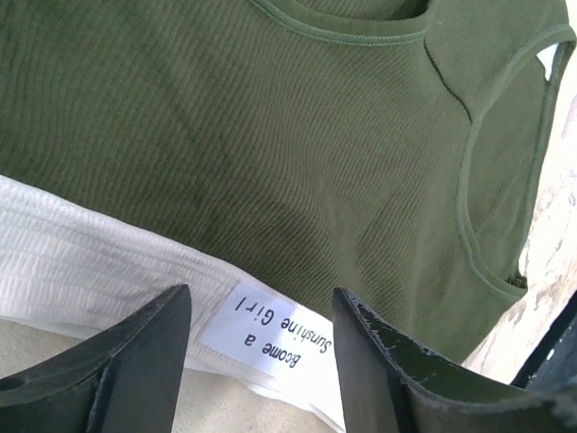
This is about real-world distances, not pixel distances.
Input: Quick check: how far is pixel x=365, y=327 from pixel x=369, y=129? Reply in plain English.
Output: I get 10.1 cm.
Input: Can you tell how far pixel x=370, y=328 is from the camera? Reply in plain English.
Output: 10.1 cm from the camera.
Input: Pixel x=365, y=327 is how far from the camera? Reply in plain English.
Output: The depth is 10.2 cm.
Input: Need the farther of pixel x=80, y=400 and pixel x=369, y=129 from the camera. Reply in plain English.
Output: Looks like pixel x=369, y=129.
